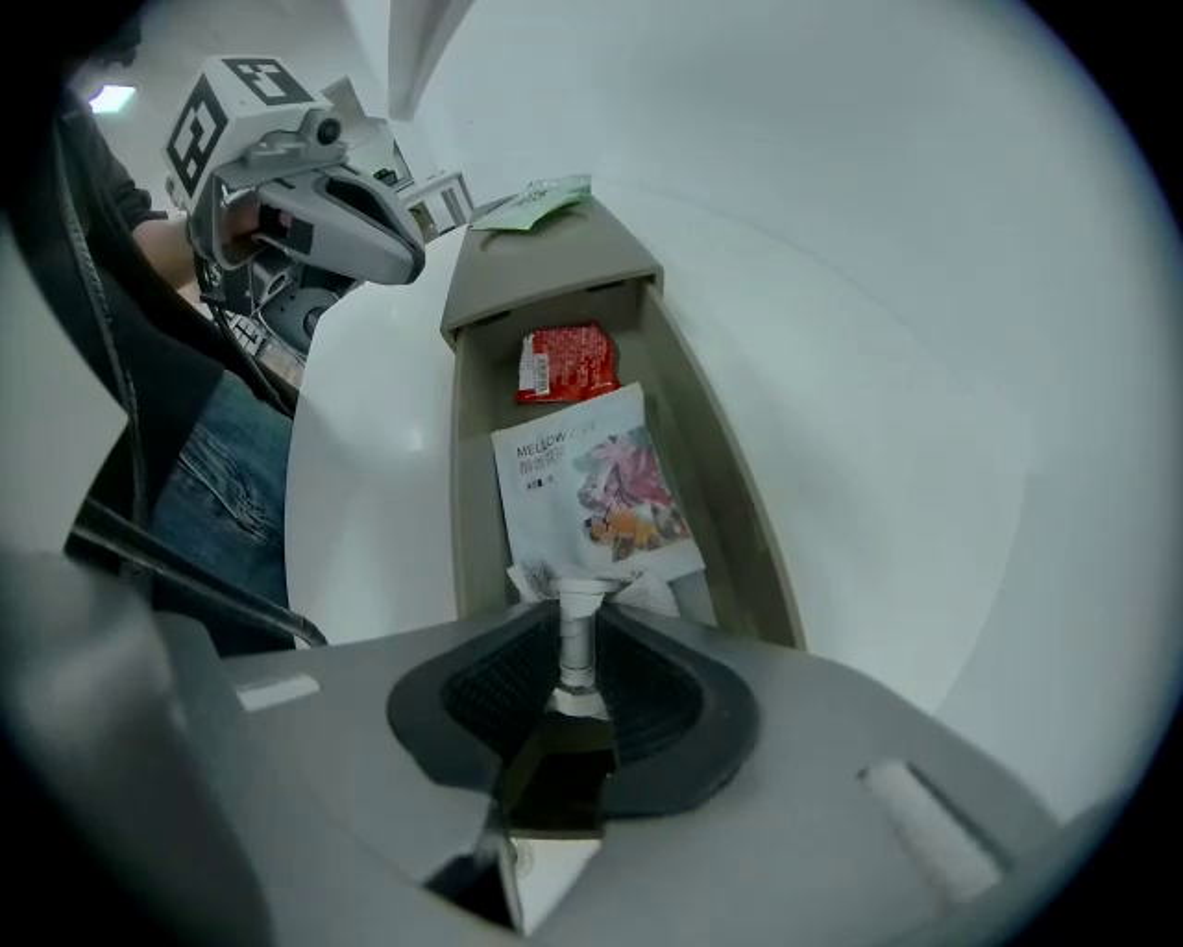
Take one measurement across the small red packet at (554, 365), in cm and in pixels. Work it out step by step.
True size: about 5.9 cm
Opposite edges: (520, 371), (615, 357)
Apparent size = sqrt((615 - 520)^2 + (371 - 357)^2) = 96 px
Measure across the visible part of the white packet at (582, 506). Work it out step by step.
True size: about 8.1 cm
Opposite edges: (509, 532), (666, 477)
Apparent size = sqrt((666 - 509)^2 + (532 - 477)^2) = 166 px
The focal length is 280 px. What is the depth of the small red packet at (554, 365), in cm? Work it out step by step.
Distance from the camera = focal length * true size / apparent size = 280 * 5.9 / 96 = 17.2 cm
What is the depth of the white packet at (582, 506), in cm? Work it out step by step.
Distance from the camera = focal length * true size / apparent size = 280 * 8.1 / 166 = 13.7 cm
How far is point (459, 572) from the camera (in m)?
0.094
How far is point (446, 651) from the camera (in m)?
0.064
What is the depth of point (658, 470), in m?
0.130
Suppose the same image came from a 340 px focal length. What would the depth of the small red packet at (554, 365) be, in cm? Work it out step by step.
Distance from the camera = focal length * true size / apparent size = 340 * 5.9 / 96 = 20.9 cm
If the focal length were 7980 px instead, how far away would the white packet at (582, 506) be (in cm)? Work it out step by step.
Distance from the camera = focal length * true size / apparent size = 7980 * 8.1 / 166 = 389.4 cm
